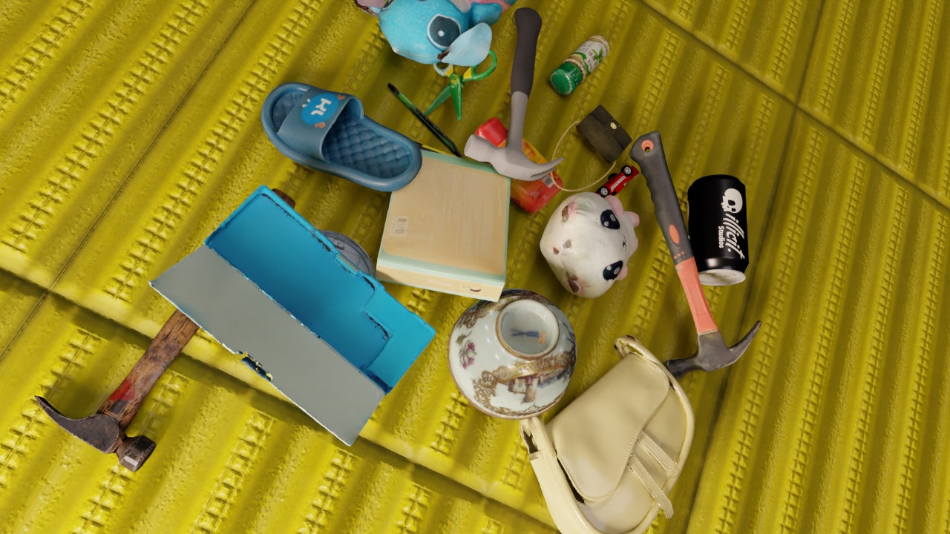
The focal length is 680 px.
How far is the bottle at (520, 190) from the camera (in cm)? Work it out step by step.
Opposite edges: (484, 122), (547, 203)
True size ≈ 13.7 cm
Apparent size = sqrt((547 - 484)^2 + (203 - 122)^2) = 103 px
Depth = focal length * true size / apparent size = 680 * 13.7 / 103 = 90.4 cm
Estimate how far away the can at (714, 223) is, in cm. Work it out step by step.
Opposite edges: (715, 174), (720, 286)
True size ≈ 16.0 cm
Apparent size = sqrt((720 - 715)^2 + (286 - 174)^2) = 112 px
Depth = focal length * true size / apparent size = 680 * 16.0 / 112 = 97.1 cm
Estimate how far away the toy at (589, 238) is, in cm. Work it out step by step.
Opposite edges: (589, 191), (589, 298)
True size ≈ 14.1 cm
Apparent size = 298 - 191 = 107 px
Depth = focal length * true size / apparent size = 680 * 14.1 / 107 = 89.6 cm
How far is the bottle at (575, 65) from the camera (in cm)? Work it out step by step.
Opposite edges: (554, 90), (605, 39)
True size ≈ 10.6 cm
Apparent size = sqrt((605 - 554)^2 + (90 - 39)^2) = 72 px
Depth = focal length * true size / apparent size = 680 * 10.6 / 72 = 100.1 cm
